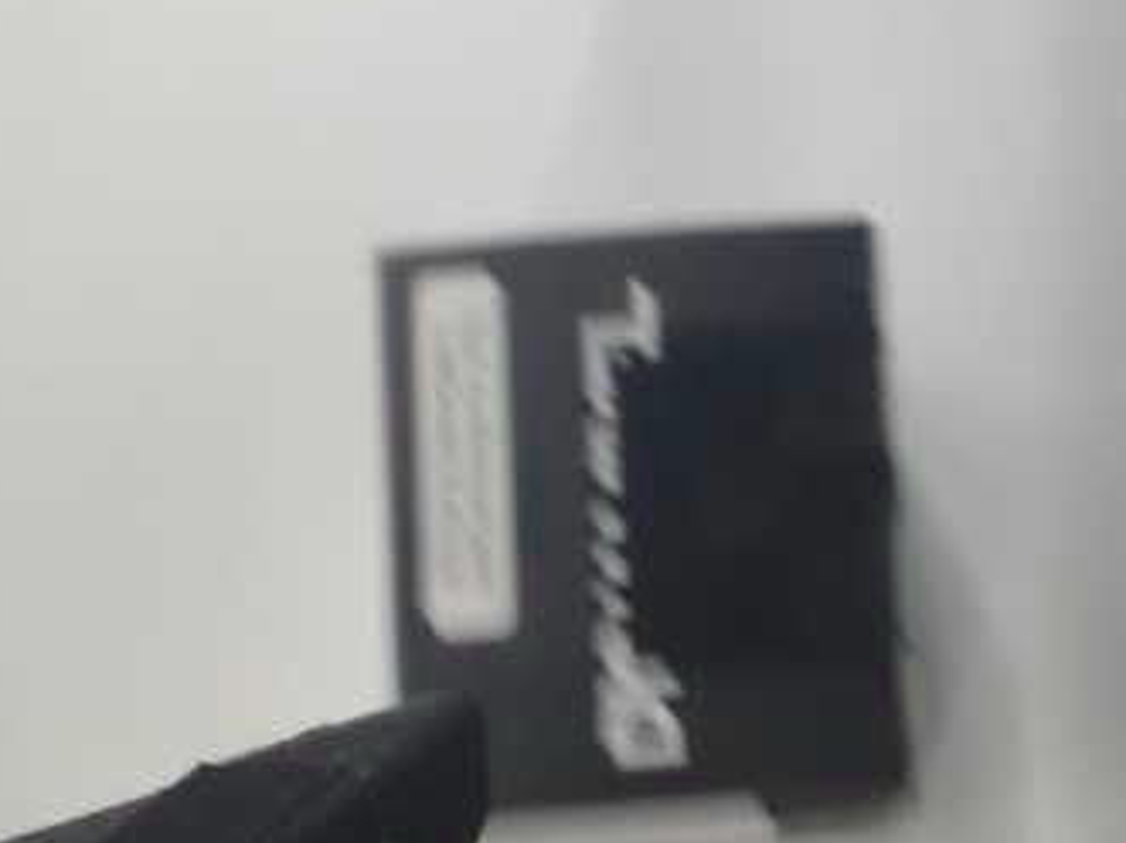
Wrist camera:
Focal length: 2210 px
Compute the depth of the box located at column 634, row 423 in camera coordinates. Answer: Close to 20.9 centimeters.
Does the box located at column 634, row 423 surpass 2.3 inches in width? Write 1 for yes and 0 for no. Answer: 0
